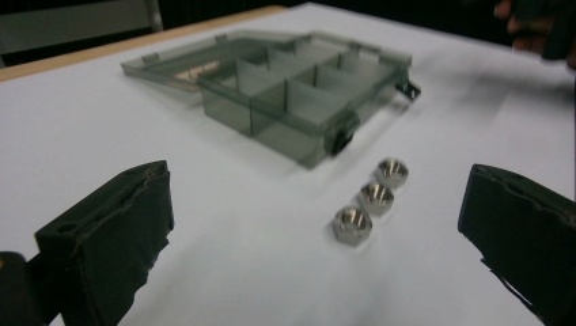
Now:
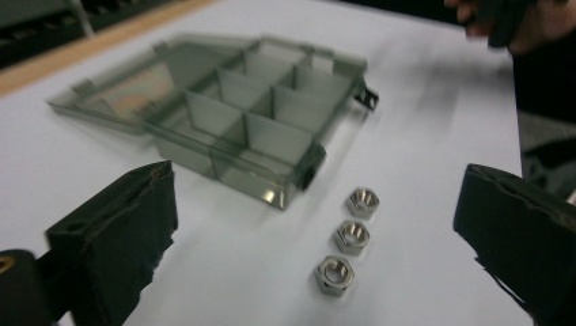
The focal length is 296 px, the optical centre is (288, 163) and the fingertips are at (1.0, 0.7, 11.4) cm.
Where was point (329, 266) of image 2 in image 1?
[347, 214]
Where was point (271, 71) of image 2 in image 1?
[317, 55]
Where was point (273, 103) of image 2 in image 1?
[316, 79]
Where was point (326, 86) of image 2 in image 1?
[369, 73]
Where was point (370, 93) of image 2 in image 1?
[412, 86]
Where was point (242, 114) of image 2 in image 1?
[285, 80]
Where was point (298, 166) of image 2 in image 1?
[330, 120]
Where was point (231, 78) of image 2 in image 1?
[280, 55]
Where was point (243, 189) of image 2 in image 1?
[277, 147]
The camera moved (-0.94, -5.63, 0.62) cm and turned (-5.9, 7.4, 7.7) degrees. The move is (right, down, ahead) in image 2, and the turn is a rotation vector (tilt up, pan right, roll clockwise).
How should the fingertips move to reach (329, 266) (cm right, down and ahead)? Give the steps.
In image 1: (347, 214)
Lens distortion: small
Corrected for the turn = (347, 214) rotated by (5.9, -7.4, -7.7) degrees = (312, 177)
Shift in y = 177 − 266 = -89 px
Pixels from centre = 177 − 163 = 14 px
Depth = (focal length × move down − pixels from centre × move ahead) ÷ shift = (296 × (-5.63) − 14 × 0.62) ÷ (-89) = (-1666.48 − 8.68) ÷ (-89) = -1675.16 ÷ (-89) = 18.8 cm
Right of the camera = (x − centre x) × depth ÷ focal length = (329 − 288) × 18.8 ÷ 296 = 2.6 cm
Down from the camera = (y − centre y) × depth ÷ focal length = (266 − 163) × 18.8 ÷ 296 = 6.5 cm
Offset = (right, down, depth) − fingertips = (2.6, 6.5, 18.8) − (1.0, 0.7, 11.4) = (1.6, 5.8, 7.4) cm
If I closed now, would that point be between the fingertips? no
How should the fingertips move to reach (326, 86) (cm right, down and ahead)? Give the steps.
In image 1: (369, 73)
Lens distortion: small
Corrected for the turn = (369, 73) rotated by (5.9, -7.4, -7.7) degrees = (317, 33)
Shift in y = 33 − 86 = -53 px
Pixels from centre = 33 − 163 = -130 px
Depth = (focal length × move down − pixels from centre × move ahead) ÷ shift = (296 × (-5.63) − (-130) × 0.62) ÷ (-53) = (-1666.48 − (-80.6)) ÷ (-53) = -1585.88 ÷ (-53) = 29.9 cm
Right of the camera = (x − centre x) × depth ÷ focal length = (326 − 288) × 29.9 ÷ 296 = 3.8 cm
Down from the camera = (y − centre y) × depth ÷ focal length = (86 − 163) × 29.9 ÷ 296 = -7.8 cm
Offset = (right, down, depth) − fingertips = (3.8, -7.8, 29.9) − (1.0, 0.7, 11.4) = (2.8, -8.5, 18.5) cm
If I closed now, would that point be between the fingertips? no
